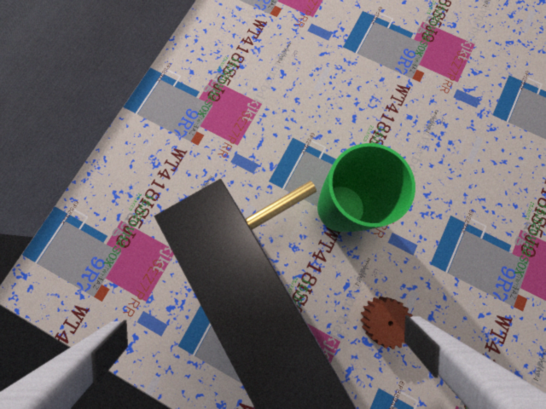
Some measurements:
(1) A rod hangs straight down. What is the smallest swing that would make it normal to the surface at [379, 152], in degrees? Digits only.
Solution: 88
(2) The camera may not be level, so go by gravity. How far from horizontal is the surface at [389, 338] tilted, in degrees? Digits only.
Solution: 0
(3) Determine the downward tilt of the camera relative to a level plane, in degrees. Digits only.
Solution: 79
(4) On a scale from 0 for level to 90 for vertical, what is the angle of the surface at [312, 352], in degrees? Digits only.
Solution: 0
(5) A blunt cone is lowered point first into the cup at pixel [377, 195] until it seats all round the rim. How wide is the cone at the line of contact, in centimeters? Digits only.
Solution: 6.2
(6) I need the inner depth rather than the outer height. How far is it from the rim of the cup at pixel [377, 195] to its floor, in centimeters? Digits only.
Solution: 10.4
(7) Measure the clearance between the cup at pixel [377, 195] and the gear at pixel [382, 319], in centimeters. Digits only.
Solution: 7.3
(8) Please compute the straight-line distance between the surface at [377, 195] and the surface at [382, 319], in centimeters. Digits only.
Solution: 12.3
